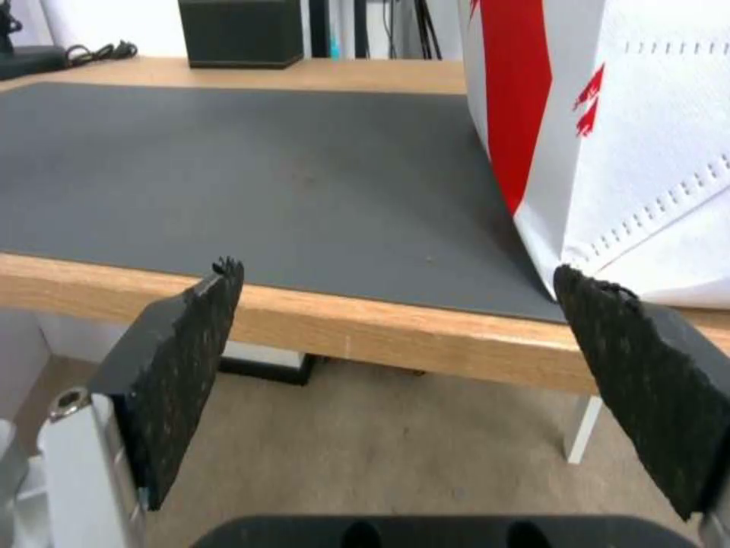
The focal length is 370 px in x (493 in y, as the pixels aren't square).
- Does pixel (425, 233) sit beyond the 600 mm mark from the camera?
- Nope.
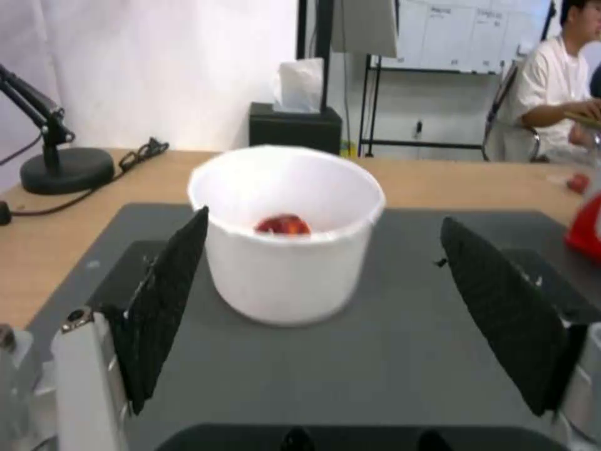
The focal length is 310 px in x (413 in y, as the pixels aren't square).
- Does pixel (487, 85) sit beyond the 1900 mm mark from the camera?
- Yep.
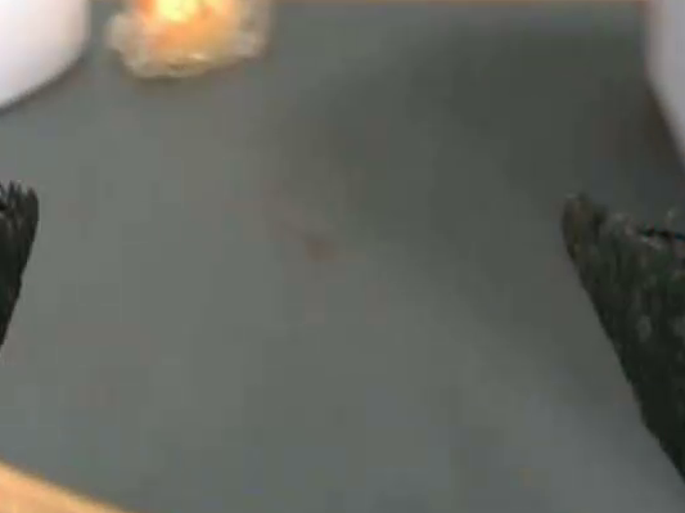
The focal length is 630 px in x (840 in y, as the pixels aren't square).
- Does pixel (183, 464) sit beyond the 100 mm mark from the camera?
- Yep.
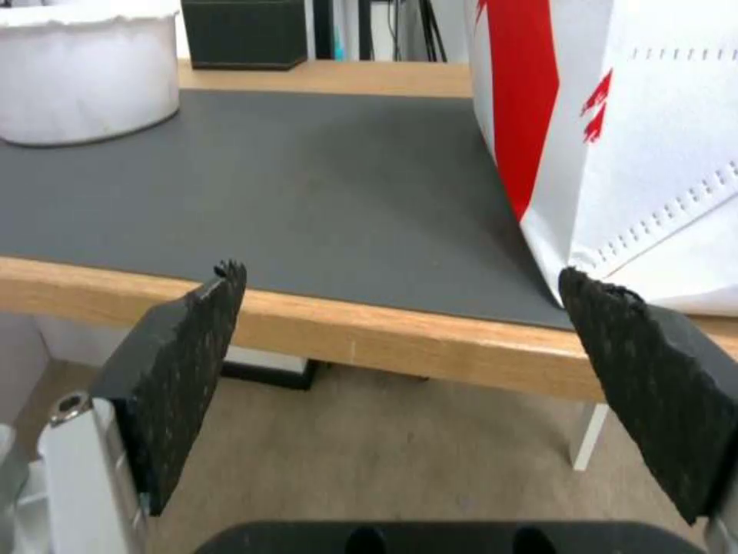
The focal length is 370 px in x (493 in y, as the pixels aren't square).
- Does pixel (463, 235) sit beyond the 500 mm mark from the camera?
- Nope.
